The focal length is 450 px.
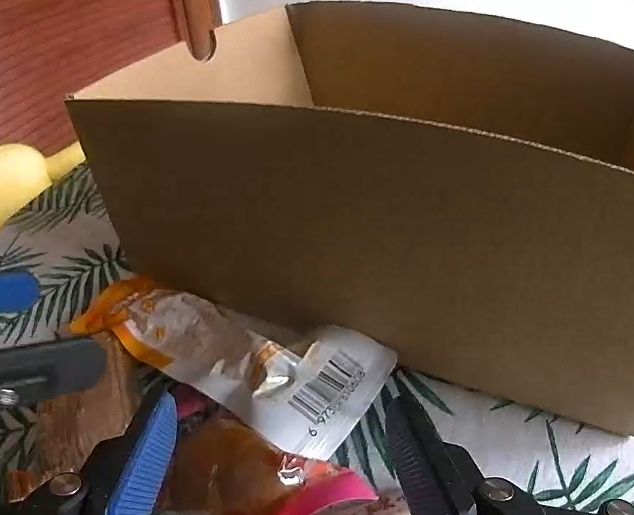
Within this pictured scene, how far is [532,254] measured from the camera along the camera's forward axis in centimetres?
13.0

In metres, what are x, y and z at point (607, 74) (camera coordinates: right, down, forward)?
(0.214, -0.136, 0.254)

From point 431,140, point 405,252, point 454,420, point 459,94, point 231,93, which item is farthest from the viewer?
point 459,94

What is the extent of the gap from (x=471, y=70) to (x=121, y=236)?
0.915ft

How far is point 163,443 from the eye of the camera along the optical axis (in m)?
0.10

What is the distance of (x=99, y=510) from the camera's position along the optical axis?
0.211 ft

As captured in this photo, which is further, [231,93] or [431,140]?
[231,93]

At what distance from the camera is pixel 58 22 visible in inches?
29.51

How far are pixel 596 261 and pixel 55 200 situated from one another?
41.2 cm

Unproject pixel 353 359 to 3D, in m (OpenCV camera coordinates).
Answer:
(0.016, 0.043, 0.186)

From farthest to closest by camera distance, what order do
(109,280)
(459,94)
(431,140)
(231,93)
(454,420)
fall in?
(459,94) → (231,93) → (109,280) → (454,420) → (431,140)

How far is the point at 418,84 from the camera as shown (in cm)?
33.7

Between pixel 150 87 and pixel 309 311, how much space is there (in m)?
0.16

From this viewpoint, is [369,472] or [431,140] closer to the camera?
[431,140]

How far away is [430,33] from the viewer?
0.31 m

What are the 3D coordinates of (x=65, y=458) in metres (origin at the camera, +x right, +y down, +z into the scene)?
(-0.094, 0.075, 0.136)

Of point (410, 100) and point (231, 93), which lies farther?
point (410, 100)

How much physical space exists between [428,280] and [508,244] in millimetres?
36

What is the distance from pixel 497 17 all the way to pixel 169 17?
1.07 meters

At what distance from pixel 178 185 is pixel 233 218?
0.098 feet

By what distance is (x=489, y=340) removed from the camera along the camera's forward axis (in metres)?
0.16

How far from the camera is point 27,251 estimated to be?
301mm

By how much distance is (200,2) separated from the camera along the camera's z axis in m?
1.86
